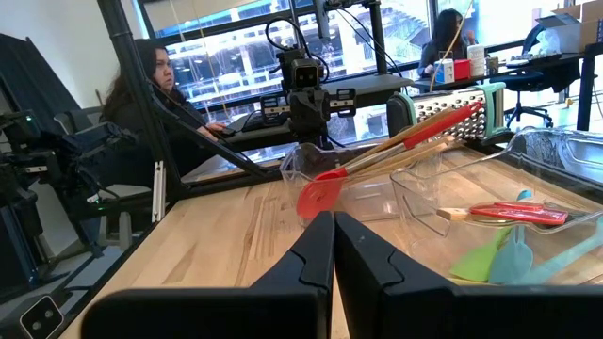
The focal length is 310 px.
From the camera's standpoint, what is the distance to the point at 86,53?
2.351 m

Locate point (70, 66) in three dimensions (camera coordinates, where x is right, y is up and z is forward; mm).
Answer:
(-1802, 783, 2288)

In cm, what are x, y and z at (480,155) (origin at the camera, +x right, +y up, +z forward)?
(35.4, 2.8, 61.9)

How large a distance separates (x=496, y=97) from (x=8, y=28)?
282.4cm

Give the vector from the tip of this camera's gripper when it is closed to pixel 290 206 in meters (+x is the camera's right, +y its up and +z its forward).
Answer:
(-0.042, -0.053, 0.473)

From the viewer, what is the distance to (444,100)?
2.099ft

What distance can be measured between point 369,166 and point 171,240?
379 mm

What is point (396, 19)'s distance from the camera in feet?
8.434

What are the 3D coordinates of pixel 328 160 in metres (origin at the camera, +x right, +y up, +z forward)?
(0.043, 0.018, 0.616)

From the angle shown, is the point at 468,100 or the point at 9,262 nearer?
the point at 468,100

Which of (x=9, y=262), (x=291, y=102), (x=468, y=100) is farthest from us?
(x=9, y=262)

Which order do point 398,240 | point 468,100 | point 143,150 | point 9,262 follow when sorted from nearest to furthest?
1. point 398,240
2. point 468,100
3. point 143,150
4. point 9,262

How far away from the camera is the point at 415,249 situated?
39.8cm

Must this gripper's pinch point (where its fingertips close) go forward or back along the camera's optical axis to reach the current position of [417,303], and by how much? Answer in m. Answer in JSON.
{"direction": "back", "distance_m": 0.064}

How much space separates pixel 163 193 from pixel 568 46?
2.880 meters

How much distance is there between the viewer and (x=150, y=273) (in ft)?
1.535

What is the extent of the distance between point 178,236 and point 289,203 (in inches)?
8.50

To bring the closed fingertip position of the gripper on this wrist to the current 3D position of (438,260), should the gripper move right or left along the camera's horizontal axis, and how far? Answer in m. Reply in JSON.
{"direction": "right", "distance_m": 0.149}

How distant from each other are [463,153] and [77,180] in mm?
923

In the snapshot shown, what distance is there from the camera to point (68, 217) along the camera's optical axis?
8.586 feet

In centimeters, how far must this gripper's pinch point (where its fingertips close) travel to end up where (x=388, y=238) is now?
34.5

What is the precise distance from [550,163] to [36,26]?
296.7 cm

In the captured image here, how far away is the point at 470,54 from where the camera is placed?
2.146 meters

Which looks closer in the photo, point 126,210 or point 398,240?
point 398,240

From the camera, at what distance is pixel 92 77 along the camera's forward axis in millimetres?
2400

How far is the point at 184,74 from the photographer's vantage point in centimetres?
234.9

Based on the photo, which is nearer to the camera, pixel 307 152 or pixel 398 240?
pixel 398 240
